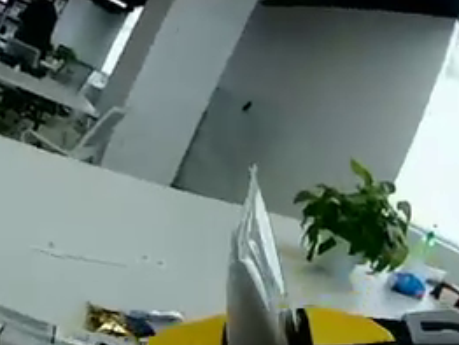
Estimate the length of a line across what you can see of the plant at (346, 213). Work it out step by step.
Physical size ≈ 34.9 cm
Endpoints: (304, 209), (409, 219)
Apparent size = √((409 - 304)² + (219 - 209)²) = 105 px
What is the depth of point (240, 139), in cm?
395.1
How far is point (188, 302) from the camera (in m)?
0.592
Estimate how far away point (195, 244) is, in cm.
89.1
